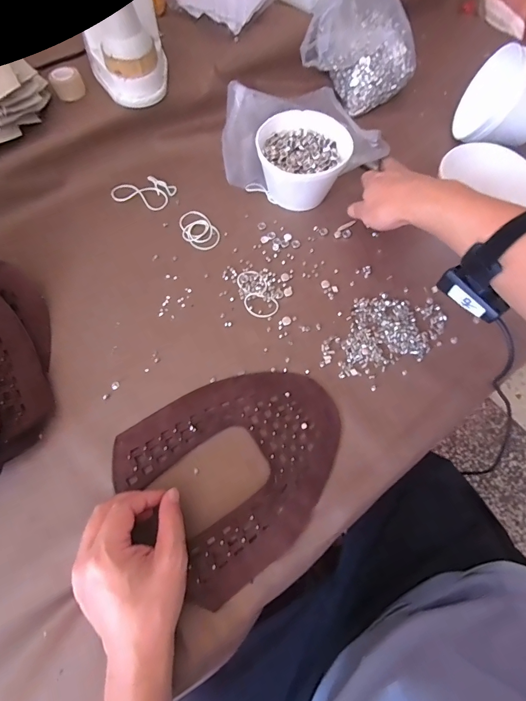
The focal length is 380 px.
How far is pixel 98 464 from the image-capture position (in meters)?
0.398

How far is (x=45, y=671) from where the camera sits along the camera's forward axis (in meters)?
0.330

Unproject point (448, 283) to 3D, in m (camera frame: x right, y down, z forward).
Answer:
(0.198, -0.072, 0.402)

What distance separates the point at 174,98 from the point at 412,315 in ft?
1.569

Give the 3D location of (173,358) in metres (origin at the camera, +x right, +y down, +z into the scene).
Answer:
(-0.108, 0.009, 0.454)

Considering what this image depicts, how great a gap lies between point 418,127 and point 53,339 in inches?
25.87

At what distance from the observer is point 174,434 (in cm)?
41.1

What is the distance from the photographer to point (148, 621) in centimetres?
29.8

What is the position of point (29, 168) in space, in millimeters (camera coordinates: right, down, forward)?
(-320, -249, 515)

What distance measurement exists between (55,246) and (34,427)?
0.799 ft

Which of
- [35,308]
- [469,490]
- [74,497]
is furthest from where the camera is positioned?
[469,490]

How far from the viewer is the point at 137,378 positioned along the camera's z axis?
0.442 meters

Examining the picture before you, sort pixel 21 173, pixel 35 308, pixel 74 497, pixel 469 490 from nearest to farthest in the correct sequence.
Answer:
pixel 74 497 → pixel 35 308 → pixel 21 173 → pixel 469 490

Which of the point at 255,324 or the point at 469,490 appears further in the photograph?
the point at 469,490

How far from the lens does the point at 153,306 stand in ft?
1.580

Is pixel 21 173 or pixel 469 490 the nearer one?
pixel 21 173

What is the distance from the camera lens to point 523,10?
0.737 meters

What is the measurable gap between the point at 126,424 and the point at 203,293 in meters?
0.187

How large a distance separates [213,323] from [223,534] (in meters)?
0.239

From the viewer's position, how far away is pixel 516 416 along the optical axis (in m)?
1.130

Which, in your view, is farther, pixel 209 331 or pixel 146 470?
pixel 209 331

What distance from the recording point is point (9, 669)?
1.083ft

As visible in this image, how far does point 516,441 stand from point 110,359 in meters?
1.141
